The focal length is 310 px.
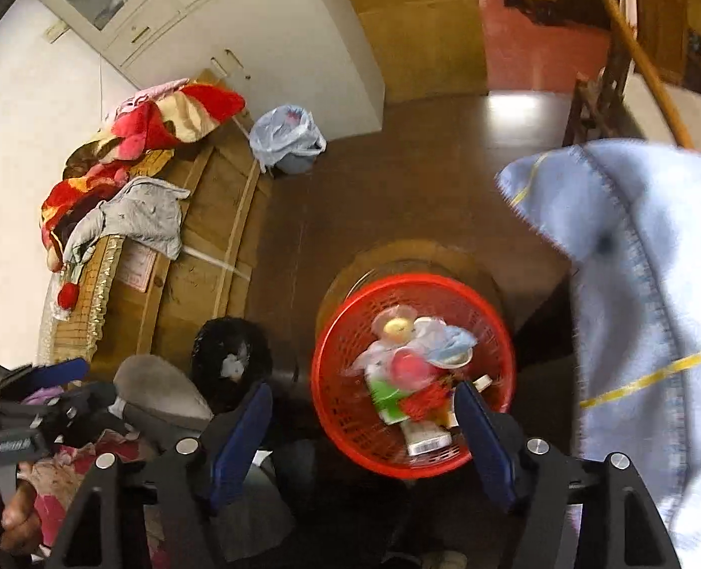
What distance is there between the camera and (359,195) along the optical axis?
3.630ft

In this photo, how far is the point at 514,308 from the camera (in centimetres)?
78.0

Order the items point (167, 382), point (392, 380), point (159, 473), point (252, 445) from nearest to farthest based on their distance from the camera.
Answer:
point (159, 473)
point (252, 445)
point (392, 380)
point (167, 382)

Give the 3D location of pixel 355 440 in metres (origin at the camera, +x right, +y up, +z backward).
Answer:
(0.004, -0.165, -0.299)

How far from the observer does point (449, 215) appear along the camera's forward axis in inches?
37.56

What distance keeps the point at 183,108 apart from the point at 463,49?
1175 mm

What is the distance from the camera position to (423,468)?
253 mm

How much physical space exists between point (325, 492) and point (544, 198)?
1.675 feet

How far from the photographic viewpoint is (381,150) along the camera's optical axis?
45.76 inches

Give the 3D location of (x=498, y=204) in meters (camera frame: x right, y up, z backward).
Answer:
(0.477, 0.269, -0.905)

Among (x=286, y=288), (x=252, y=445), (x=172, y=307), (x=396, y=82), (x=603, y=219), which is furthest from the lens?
(x=396, y=82)

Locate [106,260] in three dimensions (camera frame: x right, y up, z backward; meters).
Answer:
(-0.569, 0.067, -0.552)

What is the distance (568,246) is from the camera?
146mm

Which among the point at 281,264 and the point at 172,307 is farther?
the point at 281,264

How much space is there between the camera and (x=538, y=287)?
77.0 centimetres

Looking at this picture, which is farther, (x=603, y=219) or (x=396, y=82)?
(x=396, y=82)

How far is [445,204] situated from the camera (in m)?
0.975

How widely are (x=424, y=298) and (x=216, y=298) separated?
802 millimetres

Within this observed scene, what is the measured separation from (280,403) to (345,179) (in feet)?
2.800

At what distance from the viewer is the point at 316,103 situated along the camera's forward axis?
42.21 inches

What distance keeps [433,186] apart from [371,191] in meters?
0.227

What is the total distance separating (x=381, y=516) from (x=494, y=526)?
44.3 centimetres

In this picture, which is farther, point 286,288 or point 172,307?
point 286,288
